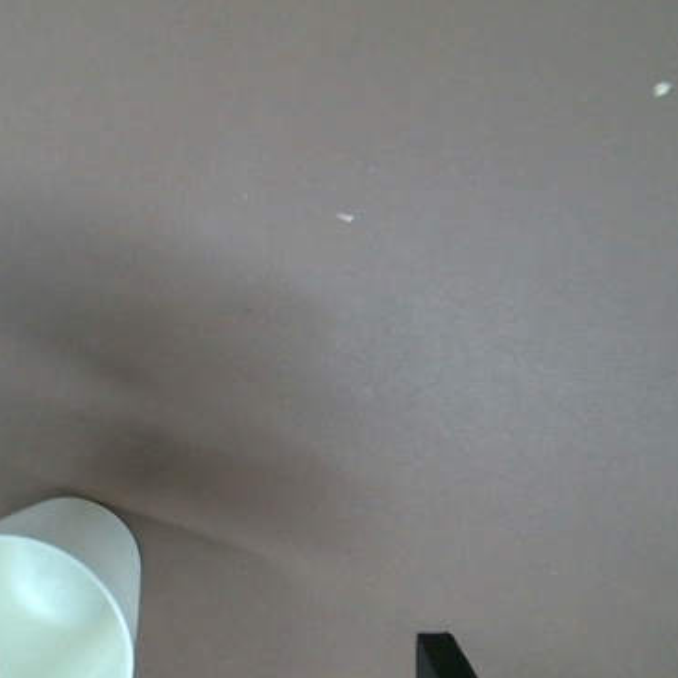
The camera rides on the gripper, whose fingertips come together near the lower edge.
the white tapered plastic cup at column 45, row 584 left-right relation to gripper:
Left
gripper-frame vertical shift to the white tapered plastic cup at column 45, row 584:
3.5 cm down
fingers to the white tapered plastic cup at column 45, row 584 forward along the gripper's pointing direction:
12.3 cm
